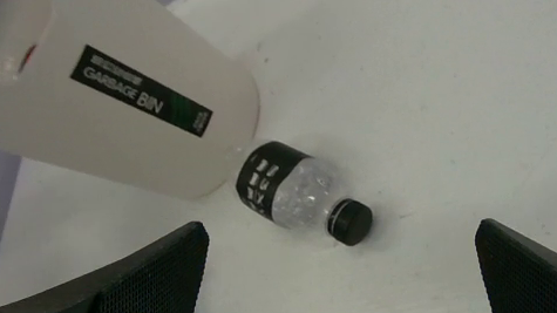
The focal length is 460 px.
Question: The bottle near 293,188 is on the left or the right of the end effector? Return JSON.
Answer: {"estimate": "left"}

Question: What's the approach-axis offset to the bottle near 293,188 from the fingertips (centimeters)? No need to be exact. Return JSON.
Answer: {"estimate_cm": 12}

